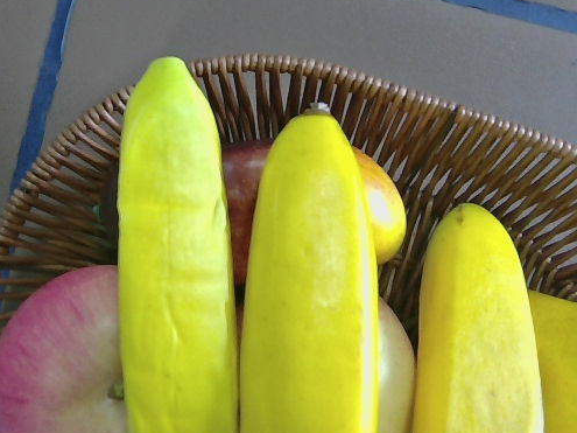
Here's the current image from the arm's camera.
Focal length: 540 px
Q: Is it the point at column 466, row 197 or the point at column 164, row 417 that's closer to the camera? Tell me briefly.
A: The point at column 164, row 417 is nearer.
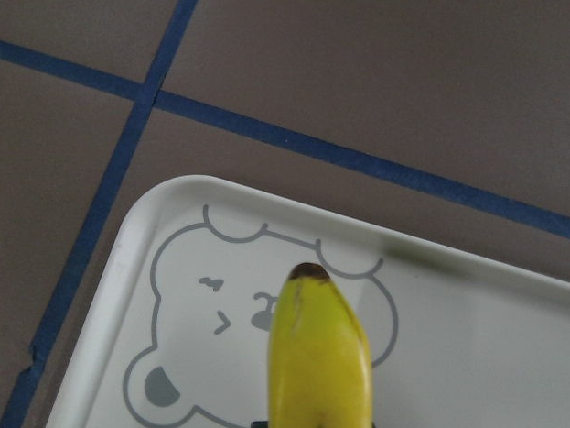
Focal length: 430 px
Q: Is it the point at column 243, row 61 or the point at column 465, row 303 that's closer to the camera? Tell me briefly.
A: The point at column 465, row 303 is nearer.
